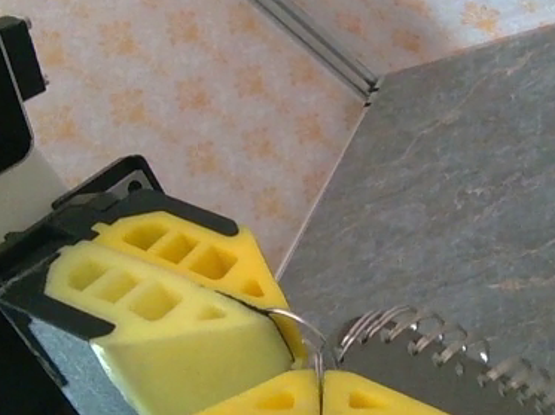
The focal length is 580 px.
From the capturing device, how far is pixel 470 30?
720 millimetres

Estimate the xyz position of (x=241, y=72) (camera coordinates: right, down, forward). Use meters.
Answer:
(-0.053, -0.205, 0.879)

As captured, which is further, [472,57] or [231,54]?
[231,54]

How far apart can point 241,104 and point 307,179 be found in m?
0.160

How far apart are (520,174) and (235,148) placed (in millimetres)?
453

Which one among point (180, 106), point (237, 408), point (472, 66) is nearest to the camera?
point (237, 408)

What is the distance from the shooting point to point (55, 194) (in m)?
0.190

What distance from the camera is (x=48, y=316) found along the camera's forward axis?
0.137 m

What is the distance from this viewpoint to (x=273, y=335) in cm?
12.8

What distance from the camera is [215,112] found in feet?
2.835

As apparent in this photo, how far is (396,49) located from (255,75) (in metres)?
0.218

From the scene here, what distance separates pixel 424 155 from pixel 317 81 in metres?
0.308

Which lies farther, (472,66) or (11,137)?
(472,66)

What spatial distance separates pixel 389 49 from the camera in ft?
2.817

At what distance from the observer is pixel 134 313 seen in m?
0.134

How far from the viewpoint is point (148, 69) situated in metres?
0.818

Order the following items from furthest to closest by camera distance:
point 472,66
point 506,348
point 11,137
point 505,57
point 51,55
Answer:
point 51,55 > point 472,66 > point 505,57 > point 506,348 > point 11,137

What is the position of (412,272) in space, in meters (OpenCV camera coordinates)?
(0.139, 0.067, 0.592)

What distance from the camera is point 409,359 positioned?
0.137 m

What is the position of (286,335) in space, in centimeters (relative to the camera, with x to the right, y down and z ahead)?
(0.2, 2.8, 13.1)

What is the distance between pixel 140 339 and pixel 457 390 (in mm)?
75

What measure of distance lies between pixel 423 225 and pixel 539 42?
0.248m

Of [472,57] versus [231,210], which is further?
[231,210]
